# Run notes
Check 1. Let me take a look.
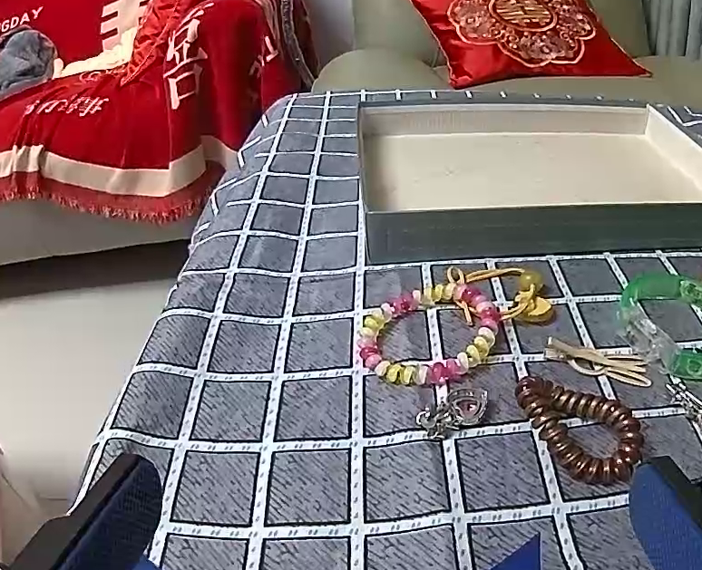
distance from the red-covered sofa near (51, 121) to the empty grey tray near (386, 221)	0.987 meters
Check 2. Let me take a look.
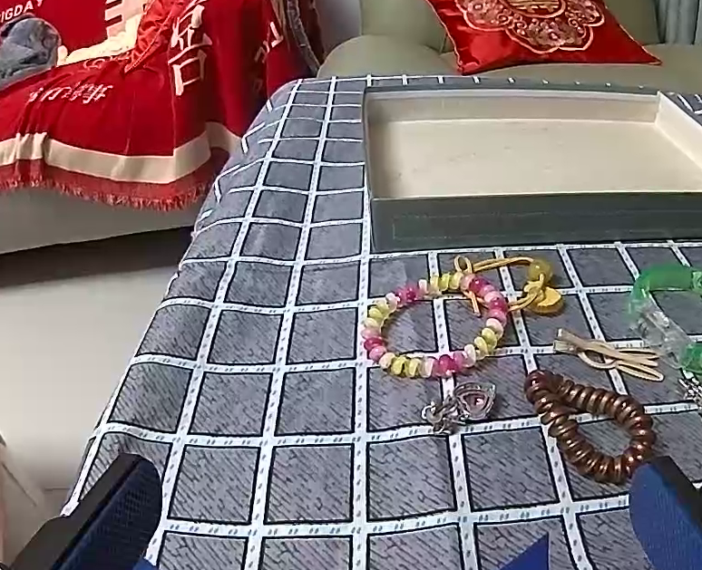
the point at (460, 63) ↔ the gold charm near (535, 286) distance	0.848 meters
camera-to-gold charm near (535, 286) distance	0.279 meters
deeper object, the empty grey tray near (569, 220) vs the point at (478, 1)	the point at (478, 1)
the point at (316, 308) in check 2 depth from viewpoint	0.295 meters
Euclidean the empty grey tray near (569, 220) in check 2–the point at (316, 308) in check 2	0.156 meters
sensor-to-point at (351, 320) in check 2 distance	0.284 meters
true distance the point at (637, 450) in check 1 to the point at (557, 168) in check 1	0.282 meters
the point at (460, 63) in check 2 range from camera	1.003 meters
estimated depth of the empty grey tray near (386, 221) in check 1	0.317 meters
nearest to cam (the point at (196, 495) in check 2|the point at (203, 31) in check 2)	the point at (196, 495) in check 2
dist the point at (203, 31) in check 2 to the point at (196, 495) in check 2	0.886 meters
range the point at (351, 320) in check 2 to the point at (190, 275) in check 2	0.100 meters
